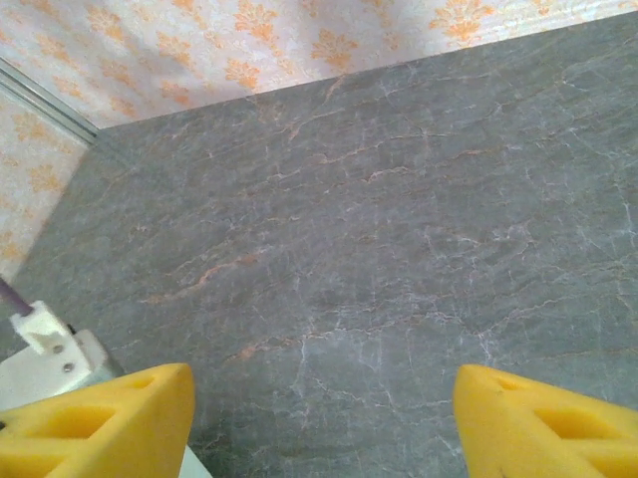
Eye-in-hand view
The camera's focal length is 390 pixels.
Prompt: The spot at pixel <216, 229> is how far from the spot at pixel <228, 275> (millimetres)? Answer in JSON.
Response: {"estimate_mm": 71}

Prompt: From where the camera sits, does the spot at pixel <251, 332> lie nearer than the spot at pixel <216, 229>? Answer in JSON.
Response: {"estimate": true}

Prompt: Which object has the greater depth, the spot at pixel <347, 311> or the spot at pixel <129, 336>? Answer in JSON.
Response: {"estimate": "spot at pixel <129, 336>"}

